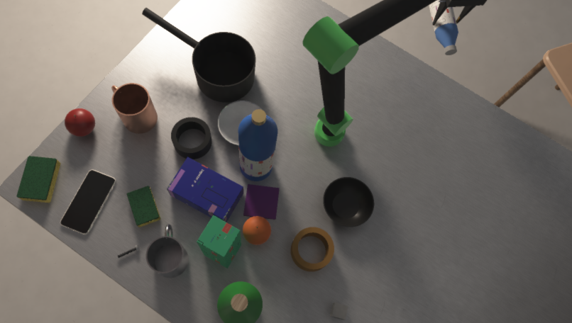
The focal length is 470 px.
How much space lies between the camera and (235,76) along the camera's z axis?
1335 mm

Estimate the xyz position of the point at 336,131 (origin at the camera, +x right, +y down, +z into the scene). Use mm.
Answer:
(127, -76, 1183)

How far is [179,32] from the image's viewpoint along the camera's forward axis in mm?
1253

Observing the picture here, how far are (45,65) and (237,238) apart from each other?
1563 millimetres

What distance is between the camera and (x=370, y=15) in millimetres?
791

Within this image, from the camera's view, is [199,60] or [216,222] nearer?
[216,222]

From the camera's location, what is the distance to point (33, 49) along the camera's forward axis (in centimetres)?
211.5

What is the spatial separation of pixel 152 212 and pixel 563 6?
7.843 feet

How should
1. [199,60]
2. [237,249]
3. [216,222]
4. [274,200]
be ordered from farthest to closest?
[199,60], [274,200], [237,249], [216,222]

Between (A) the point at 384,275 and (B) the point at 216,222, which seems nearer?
(B) the point at 216,222

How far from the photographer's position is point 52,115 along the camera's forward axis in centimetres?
201.6

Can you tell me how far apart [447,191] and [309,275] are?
0.445 m

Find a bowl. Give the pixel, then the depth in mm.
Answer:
[348, 202], 1234 mm

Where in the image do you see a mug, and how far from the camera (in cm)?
[167,255], 115.1 cm

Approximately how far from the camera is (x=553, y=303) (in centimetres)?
118.9

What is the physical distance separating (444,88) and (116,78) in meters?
0.947

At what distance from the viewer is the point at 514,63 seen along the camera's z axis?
2296mm

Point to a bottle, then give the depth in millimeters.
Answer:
[257,145], 1013 millimeters

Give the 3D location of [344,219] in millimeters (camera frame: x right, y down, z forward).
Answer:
(152, 152, 1212)

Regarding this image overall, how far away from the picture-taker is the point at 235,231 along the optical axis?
1000mm
